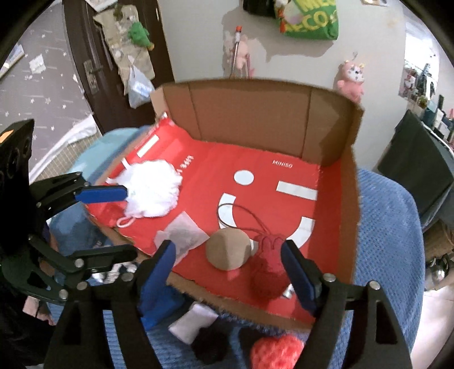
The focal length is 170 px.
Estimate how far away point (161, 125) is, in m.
0.322
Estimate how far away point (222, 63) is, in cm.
99.1
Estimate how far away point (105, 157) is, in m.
0.414
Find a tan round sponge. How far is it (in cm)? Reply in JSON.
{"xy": [227, 247], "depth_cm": 19.7}
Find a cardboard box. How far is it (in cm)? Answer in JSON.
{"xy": [312, 125], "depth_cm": 22.8}
